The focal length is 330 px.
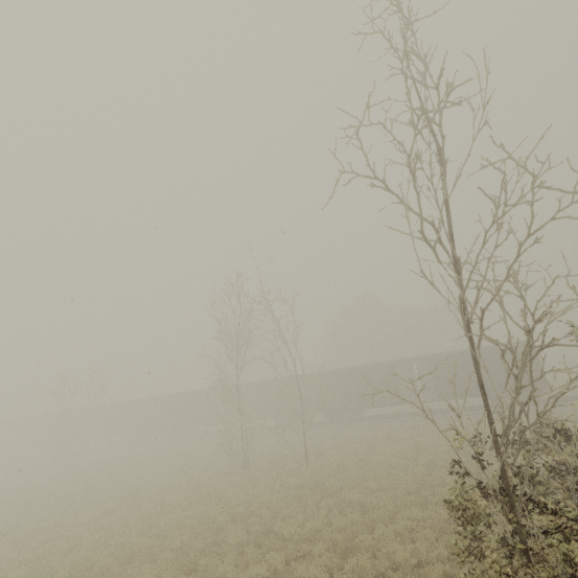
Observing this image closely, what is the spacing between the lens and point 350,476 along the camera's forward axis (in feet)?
53.1

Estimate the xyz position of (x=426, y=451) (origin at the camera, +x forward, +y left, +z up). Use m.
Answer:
(18.45, -7.89, -9.33)

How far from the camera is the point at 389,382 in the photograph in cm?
2899

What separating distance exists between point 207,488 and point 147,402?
81.5 feet

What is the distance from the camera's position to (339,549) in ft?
30.0

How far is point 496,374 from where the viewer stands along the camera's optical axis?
25.9 m

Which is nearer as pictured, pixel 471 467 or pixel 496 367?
pixel 471 467

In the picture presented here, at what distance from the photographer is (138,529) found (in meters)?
13.5

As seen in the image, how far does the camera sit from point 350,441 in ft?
77.7

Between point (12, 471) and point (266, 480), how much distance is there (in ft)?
104

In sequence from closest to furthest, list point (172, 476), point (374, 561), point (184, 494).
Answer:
point (374, 561) < point (184, 494) < point (172, 476)

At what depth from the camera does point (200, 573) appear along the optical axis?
32.1ft

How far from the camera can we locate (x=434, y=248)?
222 inches

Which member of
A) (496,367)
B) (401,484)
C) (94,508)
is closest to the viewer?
(401,484)

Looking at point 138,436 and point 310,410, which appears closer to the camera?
point 310,410

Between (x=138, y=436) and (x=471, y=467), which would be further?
(x=138, y=436)

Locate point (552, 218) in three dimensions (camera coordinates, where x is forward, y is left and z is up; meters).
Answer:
(4.63, -3.70, 0.95)

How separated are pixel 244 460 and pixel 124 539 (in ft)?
29.7

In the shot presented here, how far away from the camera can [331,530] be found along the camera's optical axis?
10.9 m

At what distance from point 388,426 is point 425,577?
19.9 metres

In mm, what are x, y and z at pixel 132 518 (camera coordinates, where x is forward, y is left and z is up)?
(14798, 7007, -10412)
